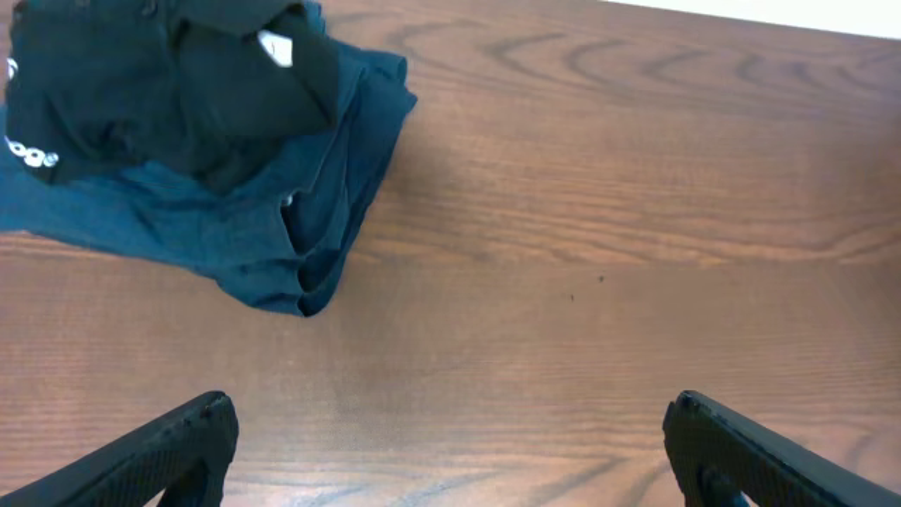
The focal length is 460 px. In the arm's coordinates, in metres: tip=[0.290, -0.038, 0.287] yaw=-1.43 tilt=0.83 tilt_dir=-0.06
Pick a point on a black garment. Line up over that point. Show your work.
Black garment: pixel (156, 85)
Spot straight below the gripper: (372, 418)
Offset right in the image ~ -0.161 m
Offset up in the image ~ 0.205 m
Image right, in the arm's axes = (cos(yaw), sin(yaw)) = (cos(-1.43), sin(-1.43)) = (0.140, -0.990)
Image up, in the arm's axes = (-sin(yaw), cos(yaw)) = (0.990, 0.140)
Move = offset right * image right + offset up * image up = -0.161 * (0.140, -0.990) + 0.205 * (0.990, 0.140) = (0.180, 0.188) m
Target = tip + move = (0.290, -0.038) + (0.180, 0.188) = (0.470, 0.150) m
Length of the move = sqrt(0.180**2 + 0.188**2) = 0.260 m
Lined up before moving (within 0.02 m)? 0.260 >= 0.02, so no
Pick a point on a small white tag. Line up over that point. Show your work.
Small white tag: pixel (278, 52)
Spot straight below the gripper: (372, 418)
Offset right in the image ~ -0.096 m
Offset up in the image ~ 0.265 m
Image right, in the arm's axes = (cos(yaw), sin(yaw)) = (cos(-1.43), sin(-1.43)) = (0.140, -0.990)
Image up, in the arm's axes = (-sin(yaw), cos(yaw)) = (0.990, 0.140)
Move = offset right * image right + offset up * image up = -0.096 * (0.140, -0.990) + 0.265 * (0.990, 0.140) = (0.249, 0.132) m
Target = tip + move = (0.290, -0.038) + (0.249, 0.132) = (0.539, 0.094) m
Length of the move = sqrt(0.249**2 + 0.132**2) = 0.282 m
Lined up before moving (within 0.02 m)? 0.282 >= 0.02, so no
